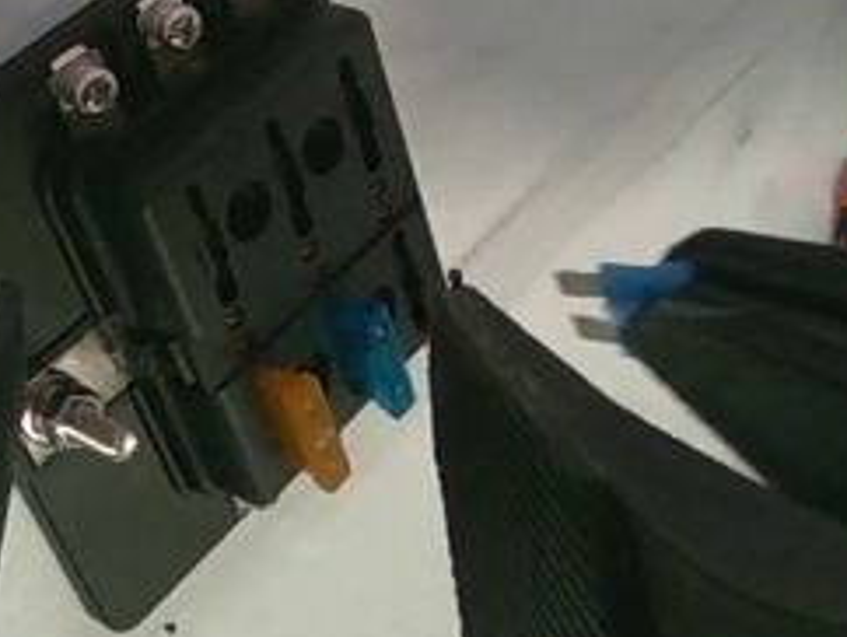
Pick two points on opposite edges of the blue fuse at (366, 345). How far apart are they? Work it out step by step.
Real size ≈ 1.8 cm
Edge pixels: (351, 295), (386, 412)
Size in the image = √((386 - 351)² + (412 - 295)²) = 122 px
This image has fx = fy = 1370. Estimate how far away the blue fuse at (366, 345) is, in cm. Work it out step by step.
Distance from the camera = focal length · real size / size in the image = 1370 · 1.8 / 122 = 20.2 cm
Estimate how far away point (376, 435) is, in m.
0.238
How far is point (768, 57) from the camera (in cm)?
30.1
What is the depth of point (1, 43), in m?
0.168
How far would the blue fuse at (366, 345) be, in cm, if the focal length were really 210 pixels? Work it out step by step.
Distance from the camera = focal length · real size / size in the image = 210 · 1.8 / 122 = 3.1 cm
